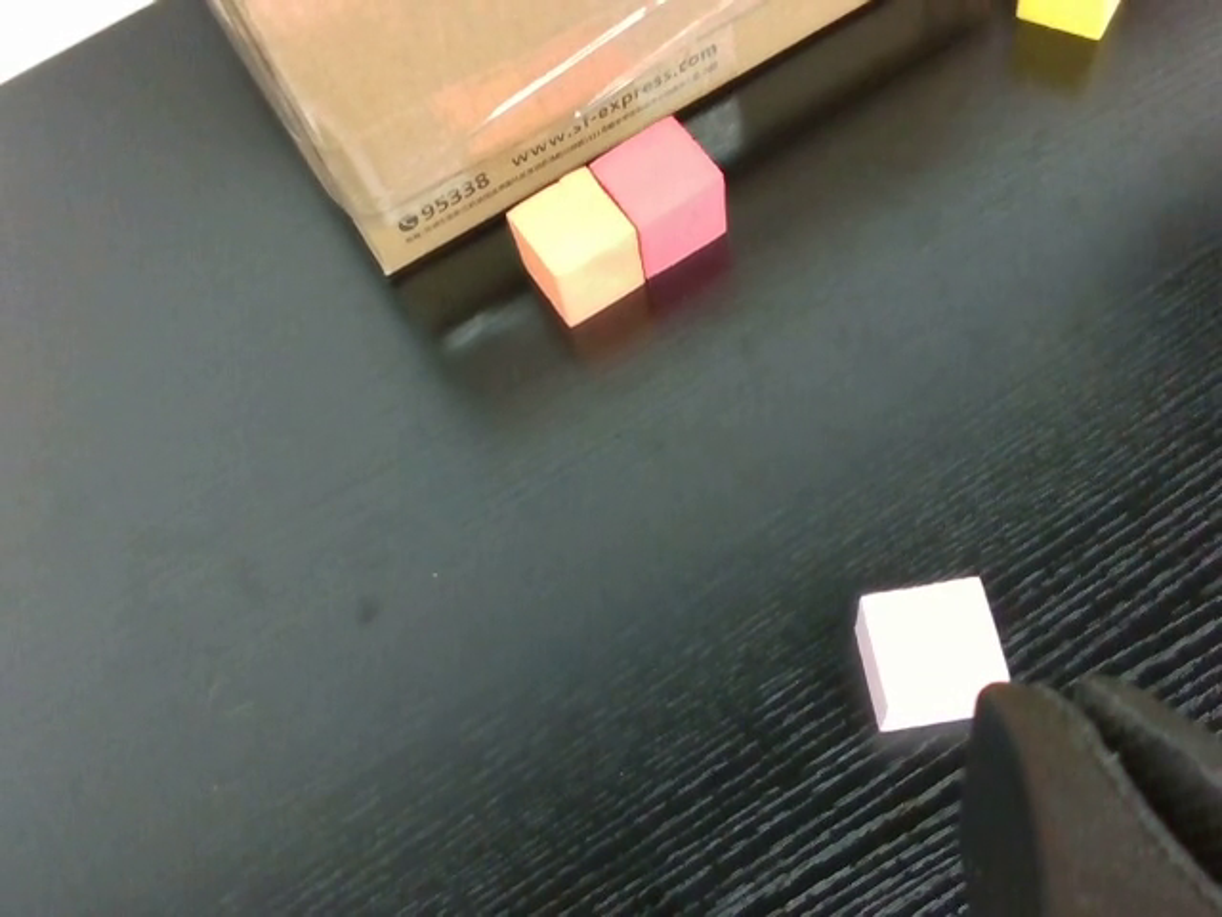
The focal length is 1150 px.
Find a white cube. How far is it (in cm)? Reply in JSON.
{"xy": [930, 654], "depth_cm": 34.7}
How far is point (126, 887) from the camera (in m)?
0.379
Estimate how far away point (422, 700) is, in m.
0.391
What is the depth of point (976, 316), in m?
0.427
